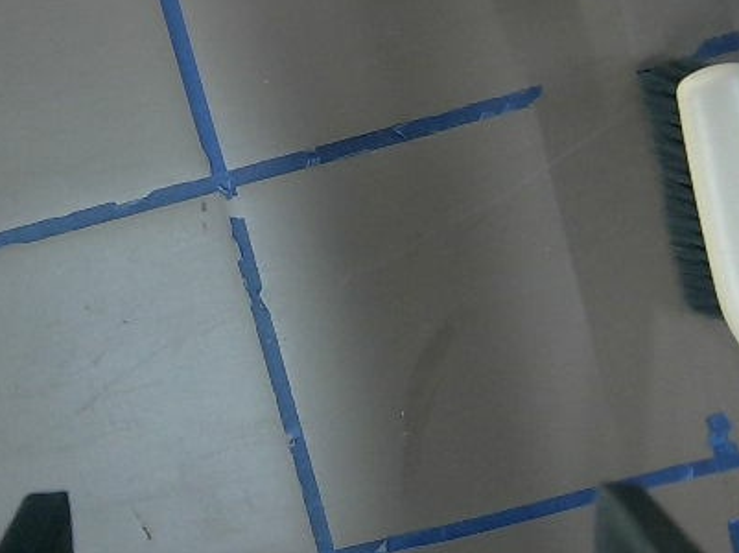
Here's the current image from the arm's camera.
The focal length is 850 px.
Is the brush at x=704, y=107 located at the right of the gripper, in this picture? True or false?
true
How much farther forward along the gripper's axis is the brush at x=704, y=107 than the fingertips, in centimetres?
27.0 cm
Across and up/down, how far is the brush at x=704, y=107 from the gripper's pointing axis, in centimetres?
right by 20.3 cm, up by 7.5 cm
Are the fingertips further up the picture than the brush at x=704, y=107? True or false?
false
